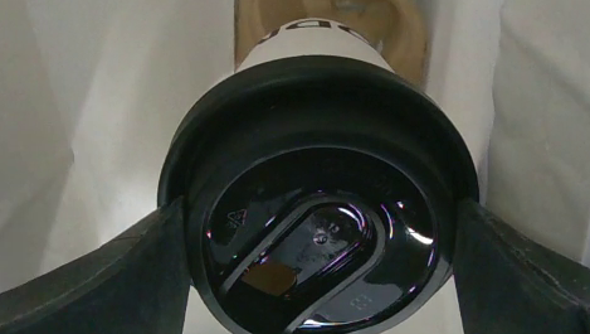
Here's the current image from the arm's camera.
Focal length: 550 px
lens-to-takeout coffee near (x=315, y=119) distance ... 12.7 centimeters
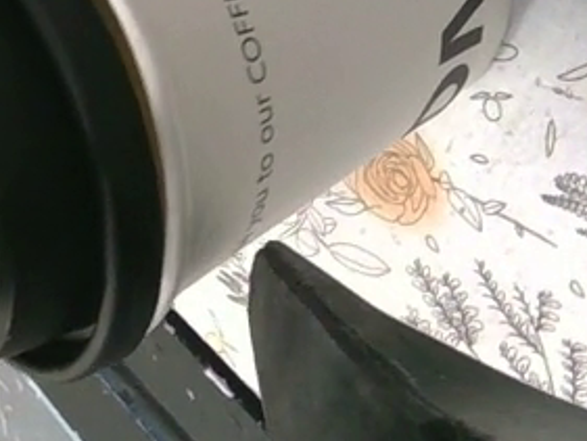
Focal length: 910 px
lens-to-spot at pixel (x=161, y=245) distance ... 13.3 centimeters
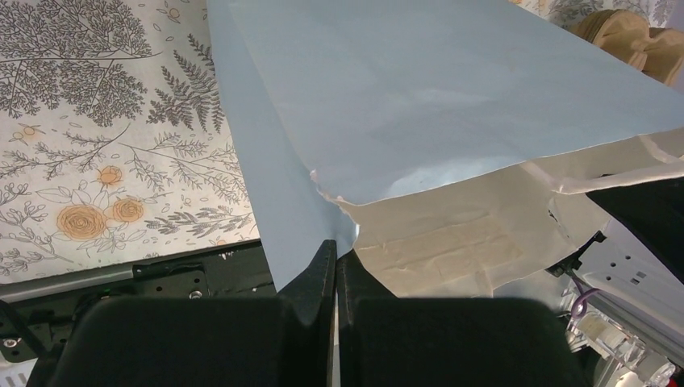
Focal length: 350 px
lens-to-paper bag near (x=444, y=81) distance ... 17.1 centimeters
